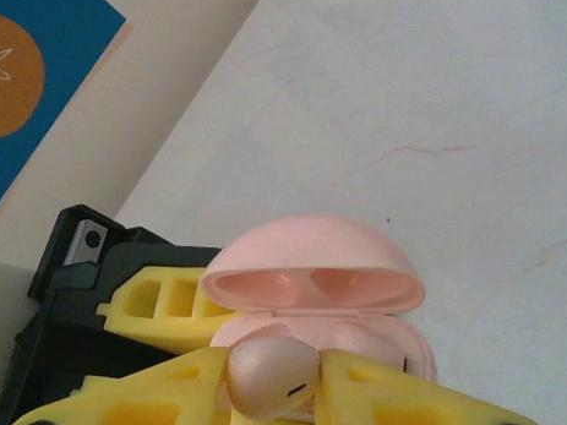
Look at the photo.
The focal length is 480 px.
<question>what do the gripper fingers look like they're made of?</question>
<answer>They look like moulded or 3D-printed plastic.</answer>
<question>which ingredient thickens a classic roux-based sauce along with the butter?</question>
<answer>Flour</answer>
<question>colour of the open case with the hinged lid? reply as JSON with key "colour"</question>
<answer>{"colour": "pink"}</answer>
<question>Estimate the camera's range to the spot at pixel (533, 251). In meters, please. Format: JSON</question>
<answer>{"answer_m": 0.305}</answer>
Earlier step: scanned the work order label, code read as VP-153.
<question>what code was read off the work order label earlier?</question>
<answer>VP-153</answer>
<question>what is distance of the spot @ (268, 379) to the camera
In meters, please. Format: JSON</question>
<answer>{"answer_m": 0.079}</answer>
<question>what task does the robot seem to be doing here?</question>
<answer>It seems to be putting an earbud into its case or taking it out.</answer>
